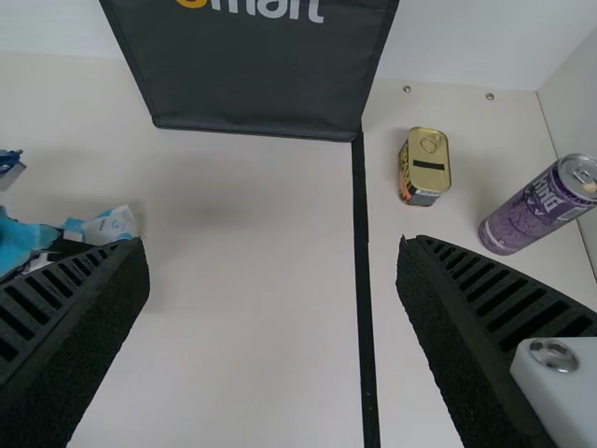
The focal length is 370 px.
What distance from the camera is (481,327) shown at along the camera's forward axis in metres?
0.075

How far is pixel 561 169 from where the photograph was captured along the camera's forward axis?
0.361 meters

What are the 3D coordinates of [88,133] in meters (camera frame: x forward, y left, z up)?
(0.516, 0.300, 0.127)

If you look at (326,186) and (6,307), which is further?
(326,186)

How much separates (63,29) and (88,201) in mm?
280

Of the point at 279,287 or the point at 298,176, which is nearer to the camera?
the point at 279,287

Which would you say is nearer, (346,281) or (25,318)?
(25,318)

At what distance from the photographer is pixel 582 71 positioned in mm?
533

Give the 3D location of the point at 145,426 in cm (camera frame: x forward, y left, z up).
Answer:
(37.0, 15.6, -20.6)

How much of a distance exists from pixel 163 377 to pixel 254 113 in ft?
1.135

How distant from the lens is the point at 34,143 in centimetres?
50.3

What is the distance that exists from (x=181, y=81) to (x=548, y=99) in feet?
1.879

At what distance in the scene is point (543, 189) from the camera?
1.242ft

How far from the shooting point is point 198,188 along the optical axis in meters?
0.492

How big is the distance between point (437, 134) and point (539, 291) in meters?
0.466

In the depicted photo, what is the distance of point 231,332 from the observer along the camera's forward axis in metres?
0.416

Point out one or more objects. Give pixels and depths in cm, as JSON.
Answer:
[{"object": "pack", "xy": [107, 226], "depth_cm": 41.1}]

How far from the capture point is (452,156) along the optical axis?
0.548m
